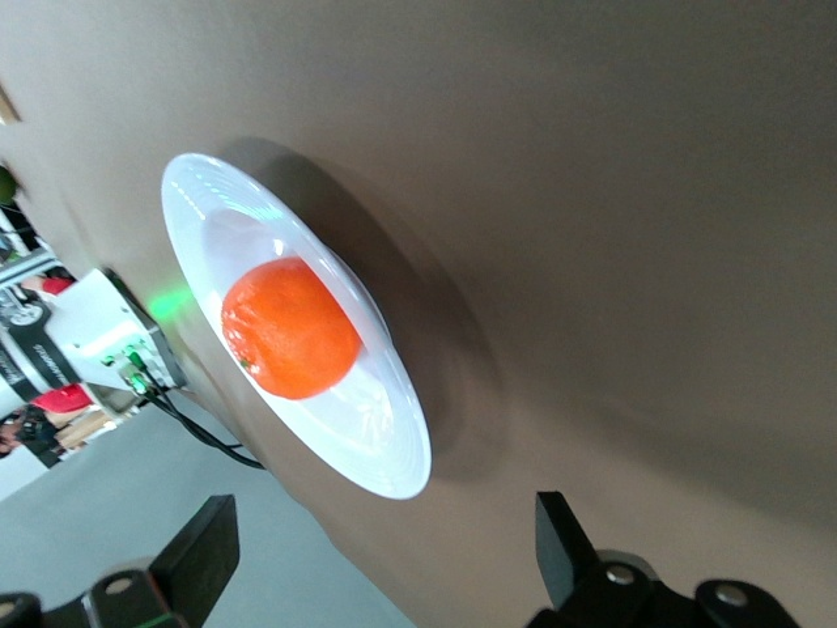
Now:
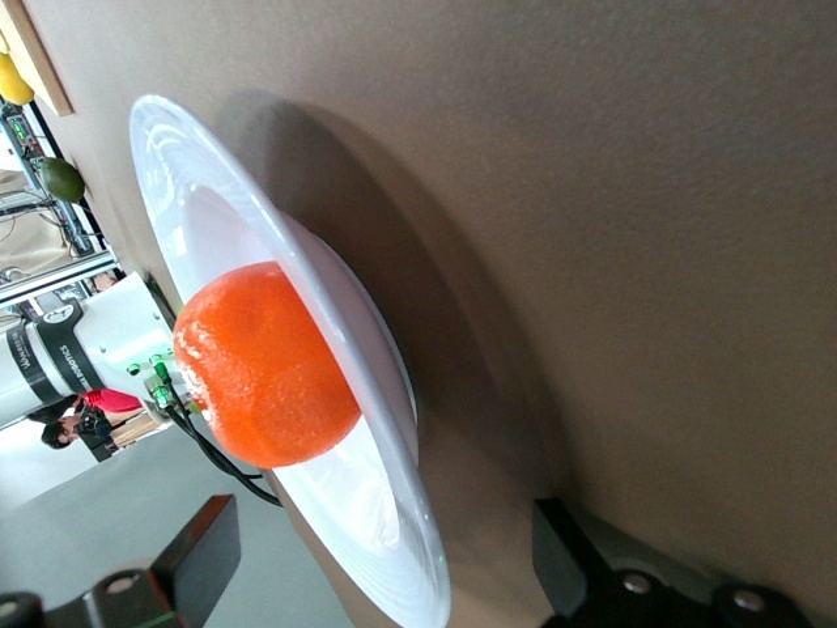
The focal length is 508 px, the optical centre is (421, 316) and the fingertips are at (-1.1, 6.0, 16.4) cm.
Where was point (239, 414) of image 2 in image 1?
[284, 362]
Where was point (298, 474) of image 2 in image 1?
[302, 415]
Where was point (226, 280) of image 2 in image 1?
[261, 272]
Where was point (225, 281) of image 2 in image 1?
[260, 273]
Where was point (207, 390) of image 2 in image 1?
[257, 349]
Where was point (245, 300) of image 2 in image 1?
[279, 287]
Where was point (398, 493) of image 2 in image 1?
[393, 397]
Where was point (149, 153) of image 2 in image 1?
[183, 191]
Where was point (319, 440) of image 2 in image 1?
[335, 374]
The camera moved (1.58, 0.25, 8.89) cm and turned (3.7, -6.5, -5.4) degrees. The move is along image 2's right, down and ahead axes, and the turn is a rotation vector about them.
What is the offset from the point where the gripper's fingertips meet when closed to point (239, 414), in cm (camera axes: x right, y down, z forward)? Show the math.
Same point in image 1: (284, 362)
Lens distortion: small
With the camera's turn undone = (284, 362) rotated by (-3.7, 6.5, 5.4) degrees = (338, 384)
Shift in x = 338 - 239 = 99 px
Pixels from centre = 338 - 421 = -83 px
Depth = (focal length * move right - pixels from centre * move ahead) / shift = (508 * 1.58 - (-83) * 8.89) / 99 = (802.64 - (-737.87)) / 99 = 1540.51 / 99 = 15.6 cm
Right of the camera = (x - centre x) * depth / focal length = (239 - 421) * 15.6 / 508 = -5.6 cm
Down from the camera = (y - centre y) * depth / focal length = (414 - 316) * 15.6 / 508 = 3.0 cm
Offset = (right, down, depth) - fingertips = (-5.6, 3.0, 15.6) - (-1.1, 6.0, 16.4) = (-4.5, -3.0, -0.8) cm
Would closing now pinch that exact spot? no
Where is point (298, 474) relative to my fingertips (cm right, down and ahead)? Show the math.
Same point in image 1: (302, 415)
Lens distortion: small
With the camera's turn undone = (302, 415) rotated by (-3.7, 6.5, 5.4) degrees = (350, 438)
Shift in x = 350 - 298 = 52 px
Pixels from centre = 350 - 421 = -71 px
Depth = (focal length * move right - pixels from centre * move ahead) / shift = (508 * 1.58 - (-71) * 8.89) / 52 = (802.64 - (-631.19)) / 52 = 1433.83 / 52 = 27.6 cm
Right of the camera = (x - centre x) * depth / focal length = (298 - 421) * 27.6 / 508 = -6.7 cm
Down from the camera = (y - centre y) * depth / focal length = (474 - 316) * 27.6 / 508 = 8.6 cm
Offset = (right, down, depth) - fingertips = (-6.7, 8.6, 27.6) - (-1.1, 6.0, 16.4) = (-5.6, 2.6, 11.2) cm
Would closing now pinch that exact spot? no
